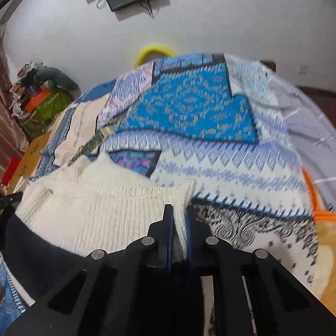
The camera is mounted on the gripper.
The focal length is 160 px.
> closer one? point (246, 225) / point (206, 68)
point (246, 225)
> What's the camera depth reading for the cream knit at (98, 214)?
~14.1 centimetres
> point (110, 119) or point (284, 212) nearer to camera
point (284, 212)
> Estimate the distance between the camera and point (63, 127).
~51.1 centimetres
> the depth at point (243, 106)?
~25.1 centimetres
> What is the distance between the camera and point (65, 178)?
~19.7 centimetres
> Could you tell me how far apart the cream knit at (98, 214) and point (246, 225) really are?
~15.2 centimetres
